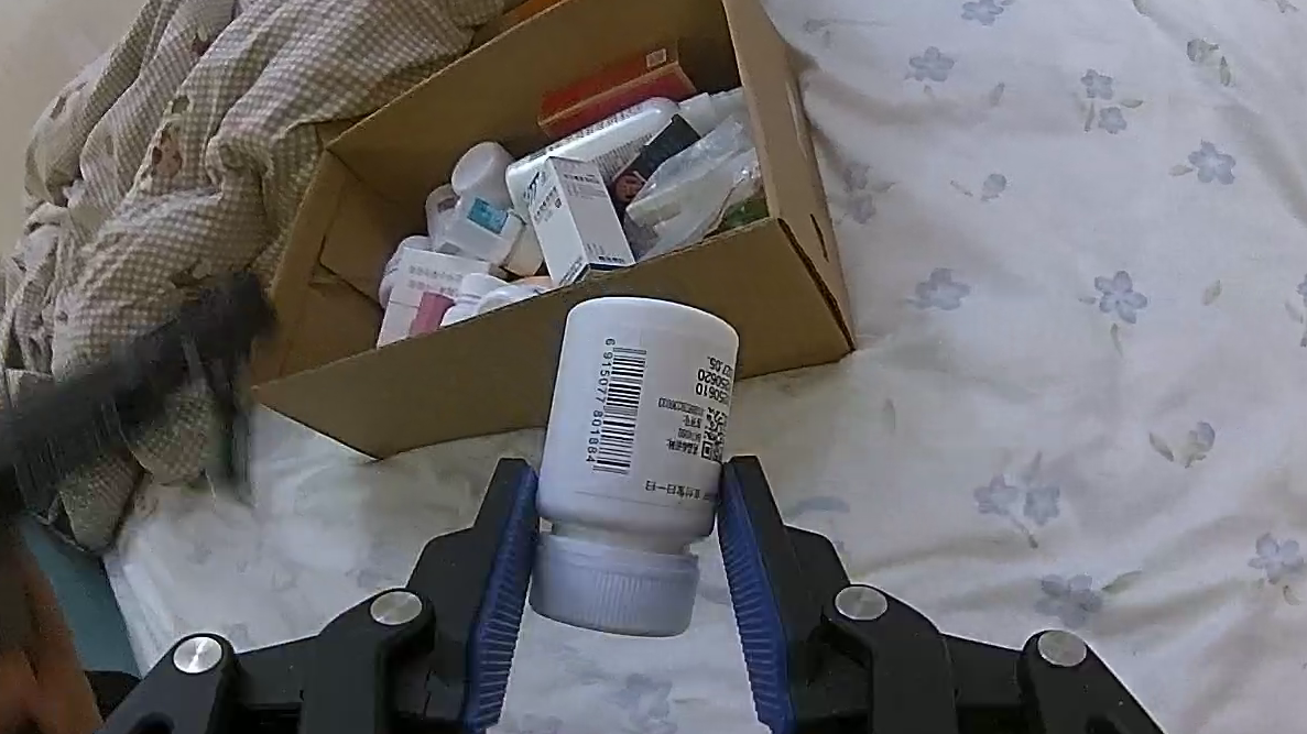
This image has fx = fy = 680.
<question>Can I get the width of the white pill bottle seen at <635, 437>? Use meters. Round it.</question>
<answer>0.03</answer>
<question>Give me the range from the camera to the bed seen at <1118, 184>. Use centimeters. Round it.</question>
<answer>22</answer>
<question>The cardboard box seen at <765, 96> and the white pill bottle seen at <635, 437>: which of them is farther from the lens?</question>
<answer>cardboard box</answer>
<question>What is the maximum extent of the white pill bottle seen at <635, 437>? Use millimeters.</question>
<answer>56</answer>
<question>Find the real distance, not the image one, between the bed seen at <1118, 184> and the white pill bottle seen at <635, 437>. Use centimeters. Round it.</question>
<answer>24</answer>
